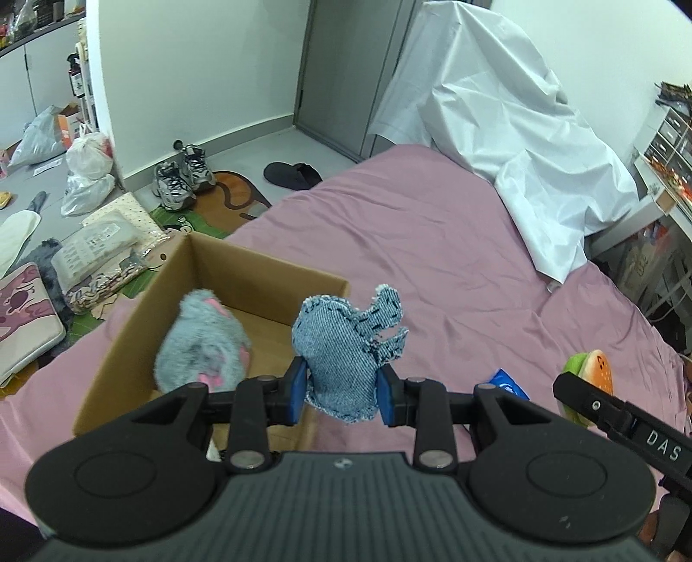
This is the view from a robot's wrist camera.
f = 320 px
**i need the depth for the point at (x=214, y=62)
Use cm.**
The camera is 96.7 cm from the point at (x=214, y=62).

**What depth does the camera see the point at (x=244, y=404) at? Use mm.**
Maybe 83 mm.

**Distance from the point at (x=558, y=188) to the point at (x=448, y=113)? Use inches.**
Approximately 11.8 in.

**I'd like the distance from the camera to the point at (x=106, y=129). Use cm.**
Somewhere near 87.4 cm.

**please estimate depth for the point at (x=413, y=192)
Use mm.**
Maybe 514 mm.

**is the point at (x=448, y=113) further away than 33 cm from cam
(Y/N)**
Y

